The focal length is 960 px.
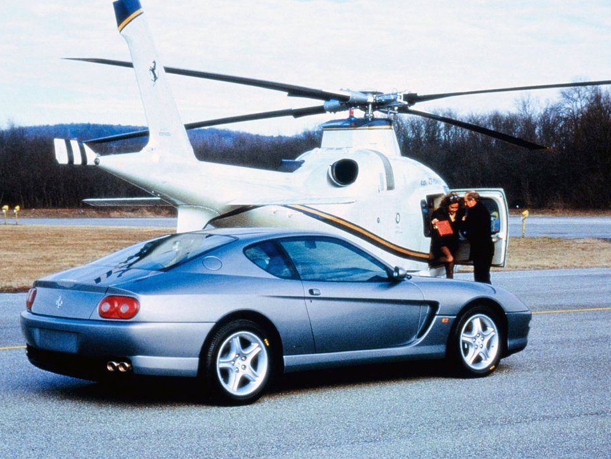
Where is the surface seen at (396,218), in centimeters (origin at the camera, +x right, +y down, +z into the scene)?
(156, -19, 1643)

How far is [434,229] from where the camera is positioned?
52.0 feet

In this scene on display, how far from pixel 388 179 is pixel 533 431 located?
33.0 ft

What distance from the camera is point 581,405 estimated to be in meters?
7.28

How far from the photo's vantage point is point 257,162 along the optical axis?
52.2 meters

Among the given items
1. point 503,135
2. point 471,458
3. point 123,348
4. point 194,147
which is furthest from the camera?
point 194,147

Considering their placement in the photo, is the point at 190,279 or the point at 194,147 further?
the point at 194,147

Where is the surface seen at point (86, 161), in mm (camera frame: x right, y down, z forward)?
(-2711, -843, 11918)

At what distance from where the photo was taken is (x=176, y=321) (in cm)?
686

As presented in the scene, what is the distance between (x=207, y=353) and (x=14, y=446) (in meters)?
1.59

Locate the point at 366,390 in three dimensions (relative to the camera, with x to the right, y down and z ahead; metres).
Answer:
(0.51, 1.33, 7.92)

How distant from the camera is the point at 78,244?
3438cm

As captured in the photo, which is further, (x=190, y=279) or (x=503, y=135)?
(x=503, y=135)

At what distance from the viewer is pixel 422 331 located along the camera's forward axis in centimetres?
821

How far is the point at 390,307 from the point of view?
317 inches

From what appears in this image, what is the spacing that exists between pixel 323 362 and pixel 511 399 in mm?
1498

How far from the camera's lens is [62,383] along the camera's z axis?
8.06 meters

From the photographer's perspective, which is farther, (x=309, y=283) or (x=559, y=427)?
(x=309, y=283)

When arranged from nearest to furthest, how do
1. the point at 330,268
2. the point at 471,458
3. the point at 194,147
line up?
the point at 471,458
the point at 330,268
the point at 194,147

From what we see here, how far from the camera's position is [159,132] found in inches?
549

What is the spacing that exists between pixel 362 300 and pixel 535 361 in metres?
2.42

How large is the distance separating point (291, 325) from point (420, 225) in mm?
9818

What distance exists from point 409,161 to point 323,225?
2401 millimetres
